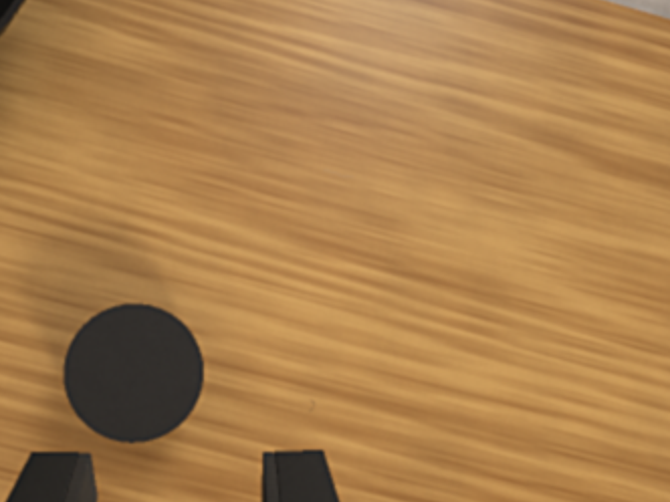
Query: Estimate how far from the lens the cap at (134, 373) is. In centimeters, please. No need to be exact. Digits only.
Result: 24
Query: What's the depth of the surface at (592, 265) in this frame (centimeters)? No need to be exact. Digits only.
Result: 33
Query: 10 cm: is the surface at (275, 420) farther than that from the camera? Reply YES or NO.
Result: YES
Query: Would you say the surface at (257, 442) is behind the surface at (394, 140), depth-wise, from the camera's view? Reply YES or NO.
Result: NO
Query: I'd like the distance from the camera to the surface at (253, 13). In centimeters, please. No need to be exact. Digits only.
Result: 32
